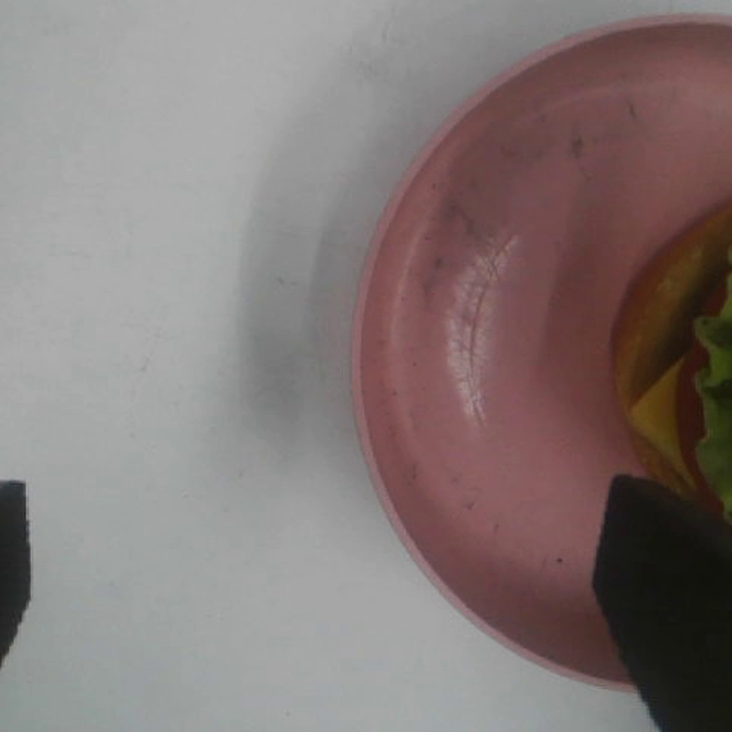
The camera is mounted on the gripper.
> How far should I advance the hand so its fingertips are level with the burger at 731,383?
8.2 cm.
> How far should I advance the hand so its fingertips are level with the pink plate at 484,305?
14.2 cm.
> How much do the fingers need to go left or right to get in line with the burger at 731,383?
Right 11.1 cm.
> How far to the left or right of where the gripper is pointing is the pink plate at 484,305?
Right 6.0 cm.
